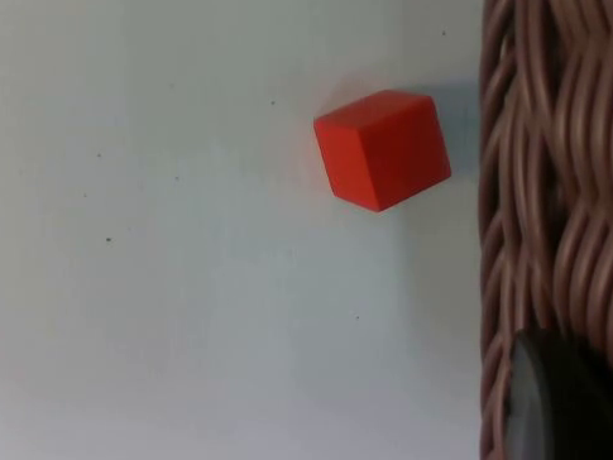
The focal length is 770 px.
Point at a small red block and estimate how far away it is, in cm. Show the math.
Pixel: (379, 151)
Edges: (326, 166), (442, 133)
Size in pixels = √((442 − 326)² + (166 − 133)²) = 121 px
True size ≈ 3.9 cm
Distance from the camera = focal length × true size / size in pixels = 770 × 3.9 / 121 = 24.8 cm
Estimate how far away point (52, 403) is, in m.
0.23
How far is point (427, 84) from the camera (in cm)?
27.5
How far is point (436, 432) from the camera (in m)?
0.30
